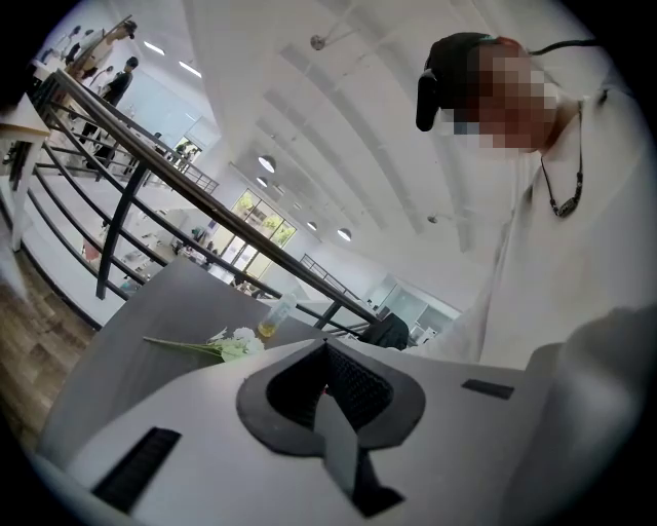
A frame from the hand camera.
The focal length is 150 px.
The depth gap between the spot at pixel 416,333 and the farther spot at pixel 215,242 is 1.80 m.
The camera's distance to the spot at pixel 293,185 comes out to 6.33 m.
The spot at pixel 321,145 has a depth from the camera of 3.61 m.
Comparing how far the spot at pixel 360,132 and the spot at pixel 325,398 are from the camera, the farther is the spot at pixel 360,132.
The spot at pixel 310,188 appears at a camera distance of 6.05 m.
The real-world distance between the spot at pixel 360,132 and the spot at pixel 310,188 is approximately 3.77 m.
